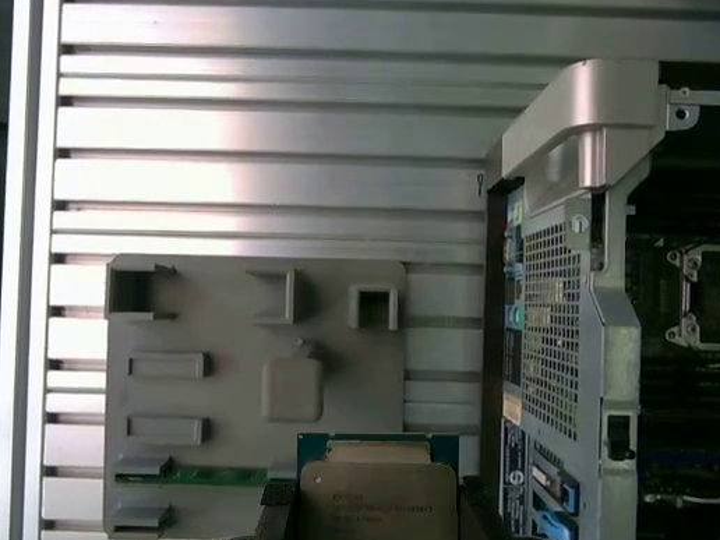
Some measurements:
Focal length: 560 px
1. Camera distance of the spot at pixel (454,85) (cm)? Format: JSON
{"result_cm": 42.4}
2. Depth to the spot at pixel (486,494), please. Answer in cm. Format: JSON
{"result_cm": 14.3}
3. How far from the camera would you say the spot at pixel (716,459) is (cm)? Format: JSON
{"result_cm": 38.3}
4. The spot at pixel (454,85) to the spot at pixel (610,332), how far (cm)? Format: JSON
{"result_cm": 24.9}
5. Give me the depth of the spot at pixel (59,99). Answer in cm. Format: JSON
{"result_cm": 41.7}
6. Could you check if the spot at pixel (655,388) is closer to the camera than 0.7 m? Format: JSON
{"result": true}
